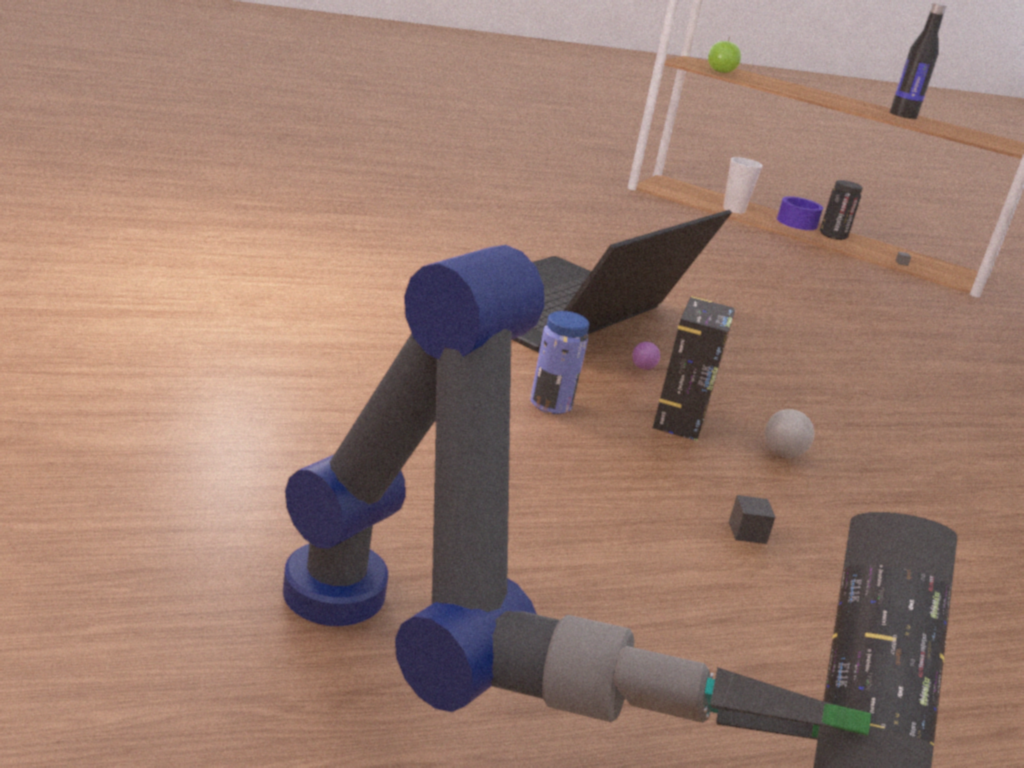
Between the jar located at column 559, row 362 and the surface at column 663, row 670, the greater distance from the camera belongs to the jar located at column 559, row 362.
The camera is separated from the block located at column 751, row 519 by 1.30 m.
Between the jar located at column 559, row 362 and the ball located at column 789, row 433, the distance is 0.32 m.
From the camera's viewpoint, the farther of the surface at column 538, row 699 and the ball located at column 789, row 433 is the ball located at column 789, row 433.
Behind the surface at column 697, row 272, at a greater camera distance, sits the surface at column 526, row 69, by 1.53 m.
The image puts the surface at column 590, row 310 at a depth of 1.69 m.
